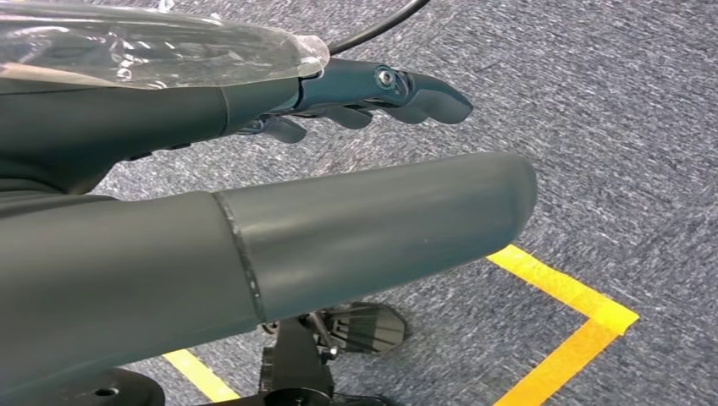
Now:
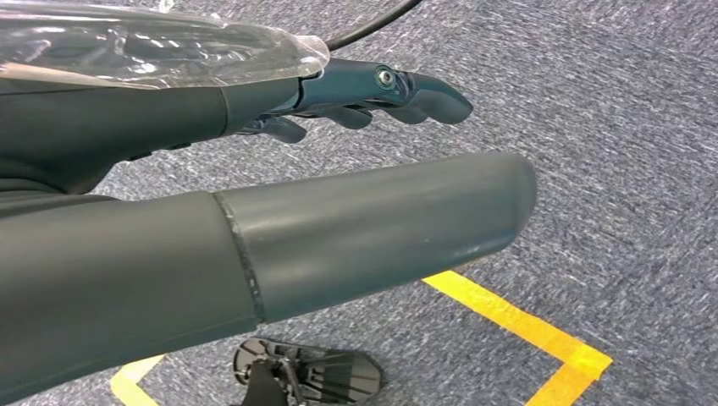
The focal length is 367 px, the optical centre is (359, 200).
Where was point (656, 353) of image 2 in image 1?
[685, 311]
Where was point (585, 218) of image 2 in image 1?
[622, 175]
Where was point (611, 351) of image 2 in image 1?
[639, 308]
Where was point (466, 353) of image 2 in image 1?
[491, 308]
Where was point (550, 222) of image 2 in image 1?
[585, 178]
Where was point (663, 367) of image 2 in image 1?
[690, 324]
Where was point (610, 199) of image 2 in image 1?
[651, 155]
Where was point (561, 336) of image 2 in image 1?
[588, 292]
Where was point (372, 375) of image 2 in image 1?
[396, 327]
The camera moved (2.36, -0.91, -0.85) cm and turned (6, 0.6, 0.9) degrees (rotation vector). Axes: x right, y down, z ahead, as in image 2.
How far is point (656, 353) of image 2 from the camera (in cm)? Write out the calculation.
Same point in image 1: (685, 311)
Lens distortion: small
With the camera's turn undone = (685, 311) rotated by (-6, -0.6, -0.9) degrees = (692, 348)
Disparity in x = 692 − 656 = 36 px
Pixels from centre = 692 − 359 = 333 px
Depth = (focal length × move right − pixels from centre × move ahead) ÷ disparity = (367 × 2.36 − 333 × (-0.85)) ÷ 36 = (866.12 − (-283.05)) ÷ 36 = 1149.17 ÷ 36 = 31.9 cm
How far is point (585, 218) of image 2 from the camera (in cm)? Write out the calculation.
Same point in image 1: (622, 175)
Lens distortion: small
With the camera's turn undone = (622, 175) rotated by (-6, -0.6, -0.9) degrees = (616, 209)
Disparity in x = 616 − 585 = 31 px
Pixels from centre = 616 − 359 = 257 px
Depth = (focal length × move right − pixels from centre × move ahead) ÷ disparity = (367 × 2.36 − 257 × (-0.85)) ÷ 31 = (866.12 − (-218.45)) ÷ 31 = 1084.57 ÷ 31 = 35.0 cm
